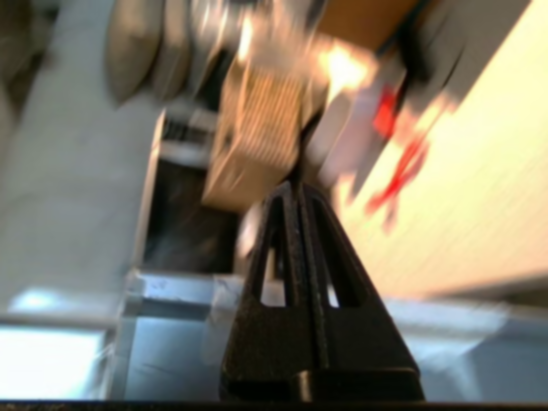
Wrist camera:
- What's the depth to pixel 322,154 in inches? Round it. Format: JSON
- {"estimate_in": 27}
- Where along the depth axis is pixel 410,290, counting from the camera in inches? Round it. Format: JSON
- {"estimate_in": 18}
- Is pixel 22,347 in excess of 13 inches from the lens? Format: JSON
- {"estimate": true}
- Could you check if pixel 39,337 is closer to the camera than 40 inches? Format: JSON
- {"estimate": true}
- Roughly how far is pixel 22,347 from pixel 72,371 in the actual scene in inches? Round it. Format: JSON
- {"estimate_in": 3}
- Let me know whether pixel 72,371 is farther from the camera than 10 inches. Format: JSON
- {"estimate": true}
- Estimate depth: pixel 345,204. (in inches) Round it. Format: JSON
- {"estimate_in": 25}
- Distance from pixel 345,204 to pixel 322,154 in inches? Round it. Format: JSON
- {"estimate_in": 4}
